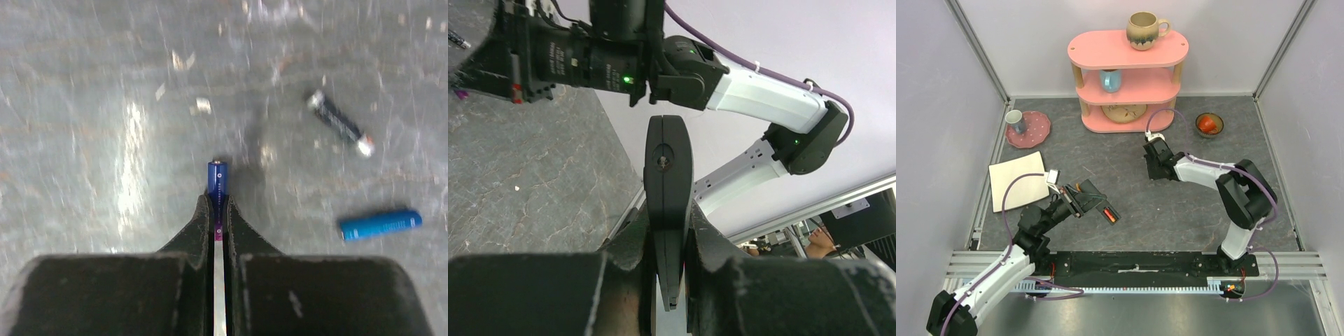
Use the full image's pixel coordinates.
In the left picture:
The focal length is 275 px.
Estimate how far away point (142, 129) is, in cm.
14.6
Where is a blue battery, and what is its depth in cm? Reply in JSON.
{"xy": [379, 224], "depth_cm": 14.8}
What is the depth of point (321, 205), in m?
0.15
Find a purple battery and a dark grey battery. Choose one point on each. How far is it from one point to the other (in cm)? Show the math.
Purple battery: pixel (217, 180), depth ≈ 14.1 cm
Dark grey battery: pixel (339, 125), depth ≈ 13.6 cm
Offset in the image plane ≈ 6.7 cm
Depth offset = 14.1 − 13.6 = 0.5 cm
Total distance = √(offset in the image plane² + depth offset²) = √(6.7² + 0.5²) = 6.7 cm
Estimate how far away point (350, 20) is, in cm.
13.2
